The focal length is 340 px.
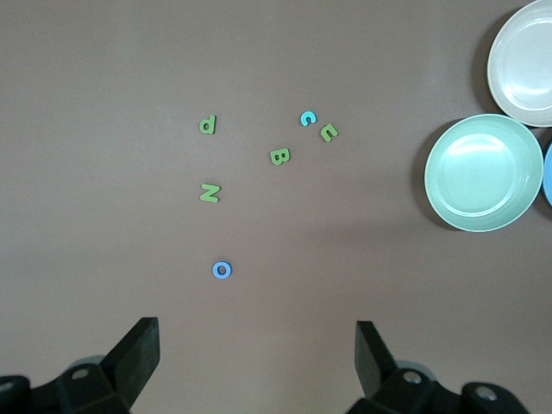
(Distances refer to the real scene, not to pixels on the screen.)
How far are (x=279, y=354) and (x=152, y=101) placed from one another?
0.518 meters

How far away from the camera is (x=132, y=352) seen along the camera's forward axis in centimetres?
12.7

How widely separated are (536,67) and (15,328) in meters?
1.050

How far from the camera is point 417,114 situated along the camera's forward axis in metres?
0.569

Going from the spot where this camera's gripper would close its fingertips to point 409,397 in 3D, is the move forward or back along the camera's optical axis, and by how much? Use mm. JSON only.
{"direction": "back", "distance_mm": 68}

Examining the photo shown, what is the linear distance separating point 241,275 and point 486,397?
54.5 centimetres

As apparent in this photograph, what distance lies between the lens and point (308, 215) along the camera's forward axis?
59.9 cm

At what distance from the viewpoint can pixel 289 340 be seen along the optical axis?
2.088ft

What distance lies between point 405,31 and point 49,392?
63.3 centimetres

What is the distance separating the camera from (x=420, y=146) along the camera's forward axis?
57.7 cm

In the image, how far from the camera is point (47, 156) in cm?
59.0

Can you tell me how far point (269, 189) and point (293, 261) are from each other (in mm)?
140

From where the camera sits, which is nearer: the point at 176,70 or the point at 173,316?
the point at 176,70

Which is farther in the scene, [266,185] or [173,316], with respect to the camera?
[173,316]

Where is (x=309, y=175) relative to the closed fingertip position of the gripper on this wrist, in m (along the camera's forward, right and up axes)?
(0.424, 0.064, 0.124)

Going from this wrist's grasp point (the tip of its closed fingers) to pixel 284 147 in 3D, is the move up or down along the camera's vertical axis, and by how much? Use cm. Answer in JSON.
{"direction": "up", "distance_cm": 17.3}

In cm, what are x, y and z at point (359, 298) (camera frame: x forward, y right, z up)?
(62.1, 15.0, -16.4)

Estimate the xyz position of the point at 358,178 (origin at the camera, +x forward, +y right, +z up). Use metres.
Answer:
(0.588, 0.140, 0.056)

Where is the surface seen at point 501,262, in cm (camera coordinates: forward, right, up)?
(60.6, 40.8, -9.5)

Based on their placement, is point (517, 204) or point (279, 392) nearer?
point (517, 204)

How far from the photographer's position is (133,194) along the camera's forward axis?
23.56 inches

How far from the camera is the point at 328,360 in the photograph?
64.1 centimetres

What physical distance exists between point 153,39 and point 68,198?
319 mm

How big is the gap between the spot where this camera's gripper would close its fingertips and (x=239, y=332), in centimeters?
50.5

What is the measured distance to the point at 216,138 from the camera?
58.1cm
